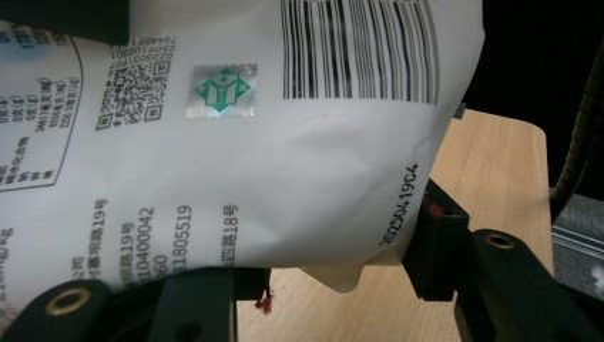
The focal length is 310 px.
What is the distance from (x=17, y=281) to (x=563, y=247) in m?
1.266

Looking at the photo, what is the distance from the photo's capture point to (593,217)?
3.442ft

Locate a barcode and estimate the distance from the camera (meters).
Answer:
[359,50], 0.058 meters

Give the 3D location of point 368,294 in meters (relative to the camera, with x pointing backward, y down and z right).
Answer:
(-0.183, 0.073, 0.040)

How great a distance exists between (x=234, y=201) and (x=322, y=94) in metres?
0.025

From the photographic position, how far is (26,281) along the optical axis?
52 millimetres

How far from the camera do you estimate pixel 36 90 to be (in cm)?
5.7

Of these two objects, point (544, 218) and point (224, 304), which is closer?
point (224, 304)

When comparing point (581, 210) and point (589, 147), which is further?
point (581, 210)

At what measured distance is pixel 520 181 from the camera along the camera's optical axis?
0.268 m

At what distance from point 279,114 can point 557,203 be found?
0.951 ft

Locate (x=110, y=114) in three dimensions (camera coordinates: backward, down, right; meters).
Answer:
(-0.056, -0.010, -0.035)

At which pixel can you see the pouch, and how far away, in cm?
[285,185], 5.4 cm

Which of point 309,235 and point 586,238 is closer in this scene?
point 309,235

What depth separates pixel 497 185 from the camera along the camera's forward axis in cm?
26.3

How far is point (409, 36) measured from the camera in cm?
5.8

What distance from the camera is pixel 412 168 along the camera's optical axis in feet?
0.200

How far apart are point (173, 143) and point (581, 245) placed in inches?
51.21

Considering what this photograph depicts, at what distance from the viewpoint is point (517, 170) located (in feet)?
0.922
